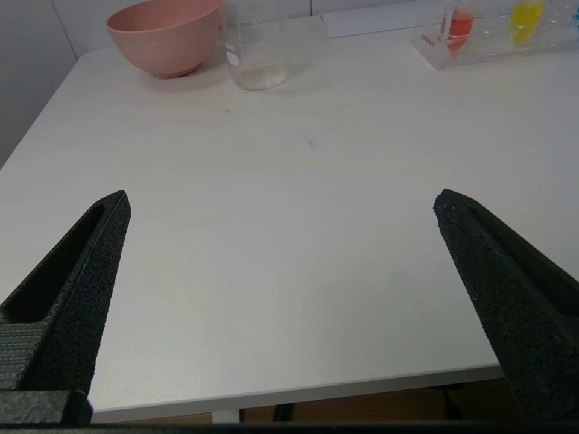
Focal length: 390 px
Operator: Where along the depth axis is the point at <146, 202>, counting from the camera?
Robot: Estimated at 33.0 cm.
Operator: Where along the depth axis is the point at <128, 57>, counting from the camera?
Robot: Estimated at 47.1 cm.
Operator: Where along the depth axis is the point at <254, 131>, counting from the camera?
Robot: Estimated at 39.3 cm.
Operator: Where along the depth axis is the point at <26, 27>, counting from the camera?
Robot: Estimated at 57.4 cm.
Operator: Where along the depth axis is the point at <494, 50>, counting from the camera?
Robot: Estimated at 45.3 cm.
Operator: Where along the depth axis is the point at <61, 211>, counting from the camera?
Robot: Estimated at 32.9 cm.
